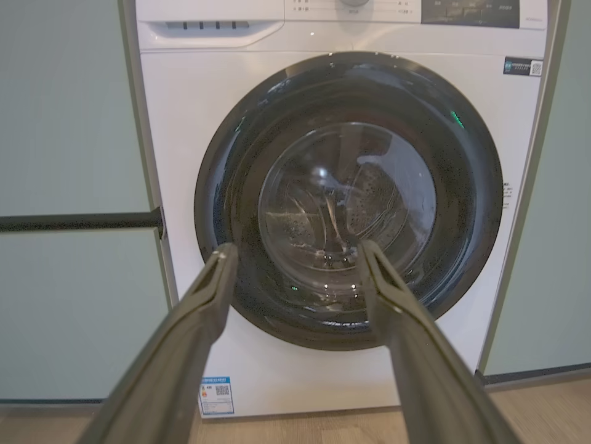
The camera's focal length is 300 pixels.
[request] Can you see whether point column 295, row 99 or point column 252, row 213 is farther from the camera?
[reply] point column 252, row 213
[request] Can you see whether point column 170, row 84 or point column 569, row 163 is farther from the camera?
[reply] point column 569, row 163
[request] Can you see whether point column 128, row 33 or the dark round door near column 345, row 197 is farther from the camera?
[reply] dark round door near column 345, row 197
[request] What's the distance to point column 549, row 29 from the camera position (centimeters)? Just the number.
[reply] 43.7
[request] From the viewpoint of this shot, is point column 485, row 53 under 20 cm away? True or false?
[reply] false
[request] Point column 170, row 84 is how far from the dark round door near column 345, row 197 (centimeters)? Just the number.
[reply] 31.4
